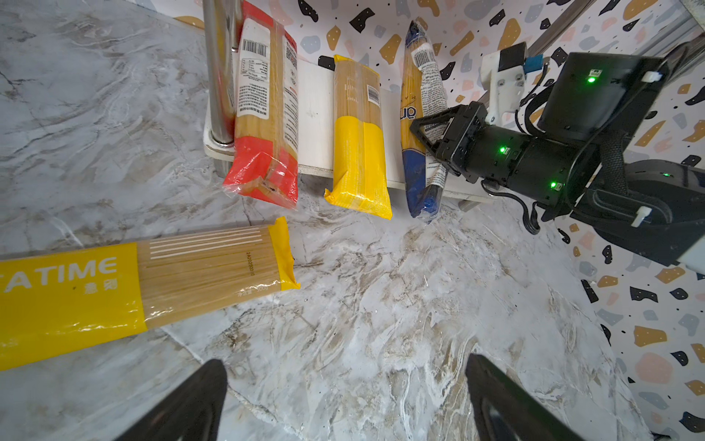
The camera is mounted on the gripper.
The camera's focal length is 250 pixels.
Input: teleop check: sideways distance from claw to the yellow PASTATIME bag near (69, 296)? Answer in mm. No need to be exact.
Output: 237 mm left.
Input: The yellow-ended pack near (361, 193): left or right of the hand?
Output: Easy: right.
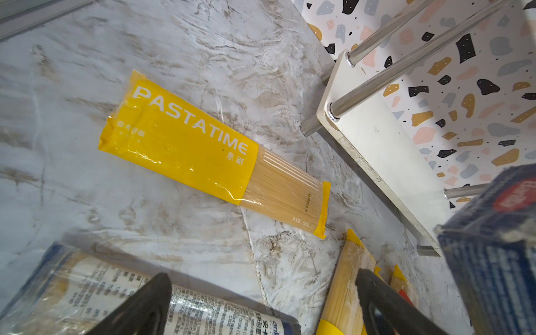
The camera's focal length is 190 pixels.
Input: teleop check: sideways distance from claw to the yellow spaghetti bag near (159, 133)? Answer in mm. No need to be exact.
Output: 105 mm left.
